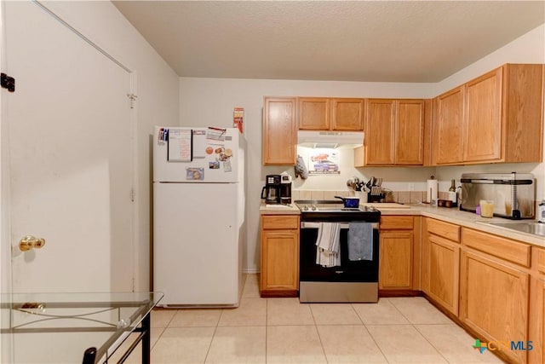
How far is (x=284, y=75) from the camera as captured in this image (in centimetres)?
305

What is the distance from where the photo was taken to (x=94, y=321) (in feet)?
3.20

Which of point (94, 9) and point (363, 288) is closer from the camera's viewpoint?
point (94, 9)

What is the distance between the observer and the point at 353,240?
249cm

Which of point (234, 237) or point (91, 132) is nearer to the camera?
point (91, 132)

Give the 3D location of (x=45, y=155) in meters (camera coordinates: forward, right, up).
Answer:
(1.27, -1.14, 0.13)

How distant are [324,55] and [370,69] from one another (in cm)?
66

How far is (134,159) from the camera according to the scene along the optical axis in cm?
208

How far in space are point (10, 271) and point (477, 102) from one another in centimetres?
335

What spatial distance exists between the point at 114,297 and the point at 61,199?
0.67m

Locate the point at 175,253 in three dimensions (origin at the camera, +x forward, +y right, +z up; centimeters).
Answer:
(232, -88, -65)

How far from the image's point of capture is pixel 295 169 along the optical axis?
3184 millimetres

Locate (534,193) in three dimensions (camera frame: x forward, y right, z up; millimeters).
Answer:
(2039, 2107, -89)

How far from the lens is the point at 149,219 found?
7.86ft

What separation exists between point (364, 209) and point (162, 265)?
2.06 m

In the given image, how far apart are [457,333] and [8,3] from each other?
11.2 ft

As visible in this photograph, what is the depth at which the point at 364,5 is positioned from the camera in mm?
1773

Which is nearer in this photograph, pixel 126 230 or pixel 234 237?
pixel 126 230

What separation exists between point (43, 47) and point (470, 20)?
2783 millimetres

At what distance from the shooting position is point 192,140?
89.3 inches

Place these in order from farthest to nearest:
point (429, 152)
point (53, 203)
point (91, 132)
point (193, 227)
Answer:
point (429, 152)
point (193, 227)
point (91, 132)
point (53, 203)

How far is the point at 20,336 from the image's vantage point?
1101 mm

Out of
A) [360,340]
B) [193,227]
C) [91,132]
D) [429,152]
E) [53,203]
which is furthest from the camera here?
[429,152]
